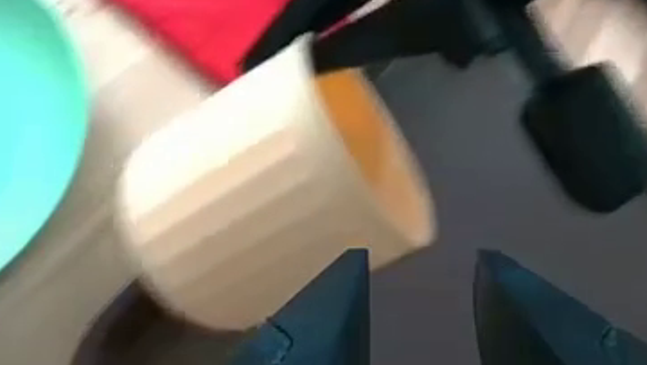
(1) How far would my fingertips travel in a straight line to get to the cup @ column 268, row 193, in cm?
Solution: Distance is 8.4 centimeters.
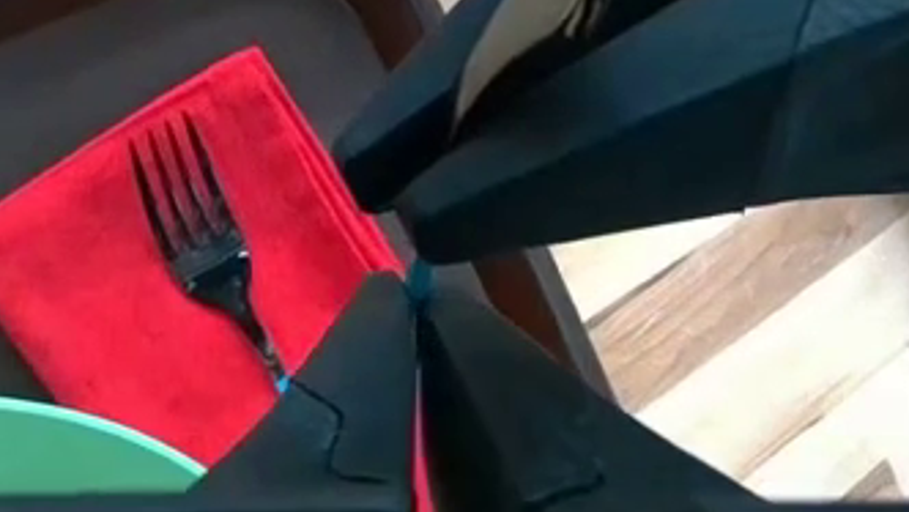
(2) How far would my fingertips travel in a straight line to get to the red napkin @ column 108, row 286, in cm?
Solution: Distance is 18.7 centimeters.
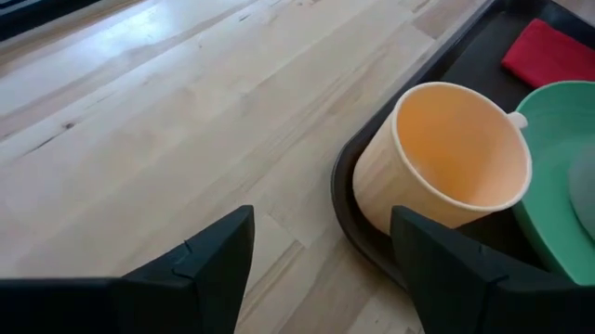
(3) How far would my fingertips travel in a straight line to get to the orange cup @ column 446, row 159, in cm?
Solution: Distance is 16.3 centimeters.
